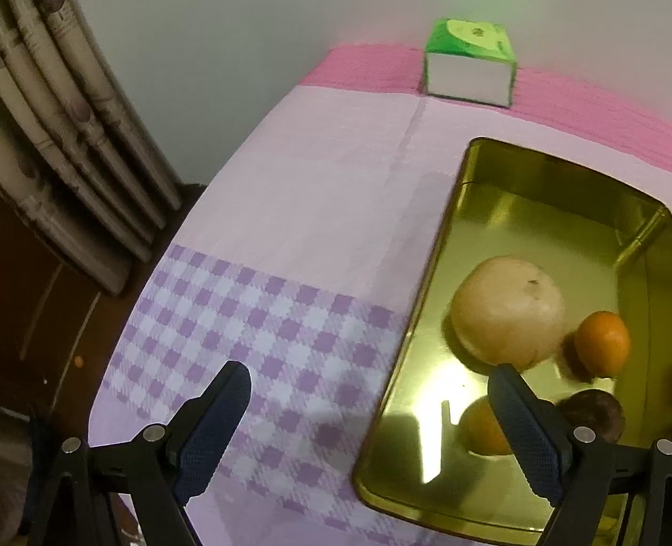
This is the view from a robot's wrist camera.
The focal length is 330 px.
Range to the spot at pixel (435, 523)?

104 mm

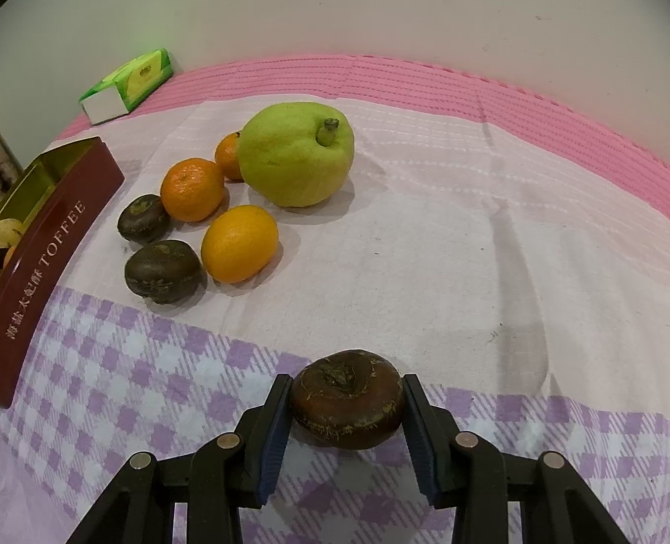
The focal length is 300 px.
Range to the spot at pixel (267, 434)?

77 mm

